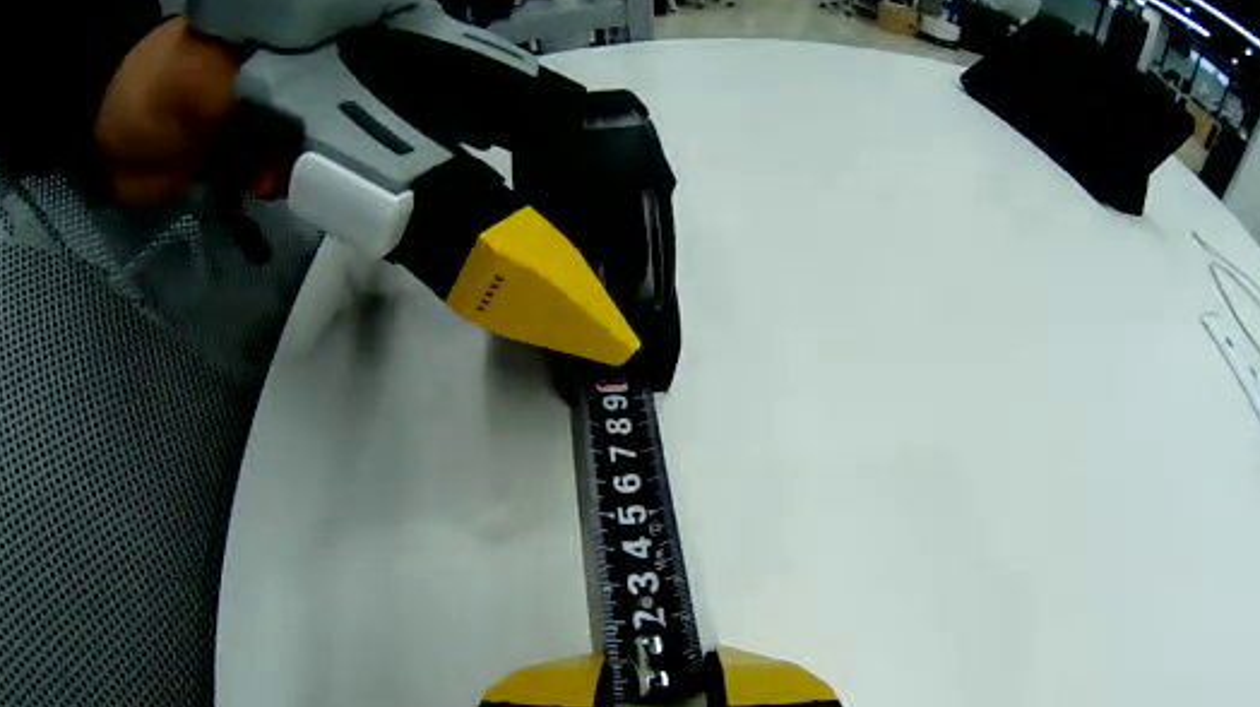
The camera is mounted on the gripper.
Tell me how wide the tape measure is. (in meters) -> Probably around 0.024 m.
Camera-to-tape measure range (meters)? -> The depth is 0.124 m.
